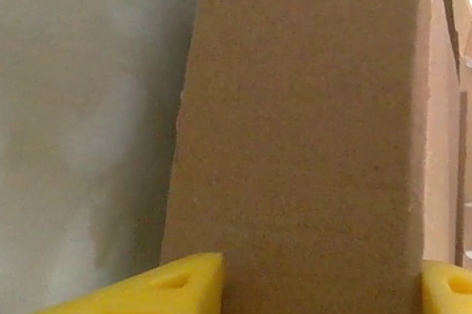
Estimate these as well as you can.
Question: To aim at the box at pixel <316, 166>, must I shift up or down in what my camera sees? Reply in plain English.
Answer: In the camera picture, the jaws need to travel toward the box at pixel <316, 166> by going up.

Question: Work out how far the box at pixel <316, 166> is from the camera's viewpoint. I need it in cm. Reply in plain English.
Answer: From the viewpoint of this photo, the box at pixel <316, 166> is 9 centimeters away.

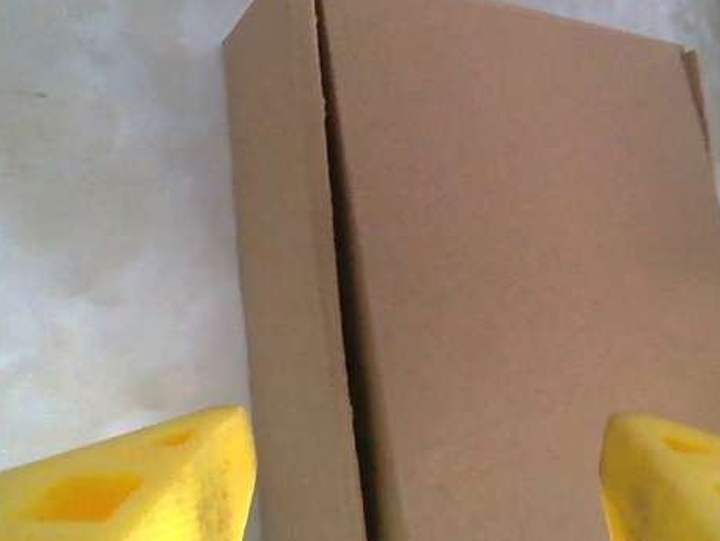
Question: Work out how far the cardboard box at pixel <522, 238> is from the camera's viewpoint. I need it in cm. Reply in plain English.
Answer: From the viewpoint of this photo, the cardboard box at pixel <522, 238> is 15 centimeters away.

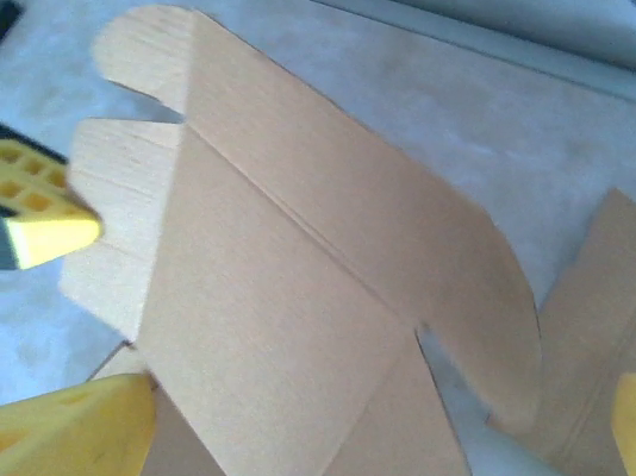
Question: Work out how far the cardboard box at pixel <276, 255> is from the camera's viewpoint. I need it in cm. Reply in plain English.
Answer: From the viewpoint of this photo, the cardboard box at pixel <276, 255> is 19 centimeters away.

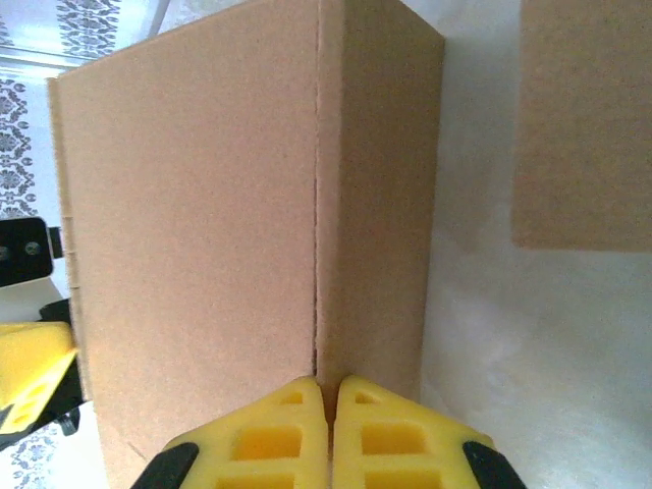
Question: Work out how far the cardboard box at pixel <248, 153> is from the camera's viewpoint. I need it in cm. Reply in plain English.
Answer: From the viewpoint of this photo, the cardboard box at pixel <248, 153> is 10 centimeters away.

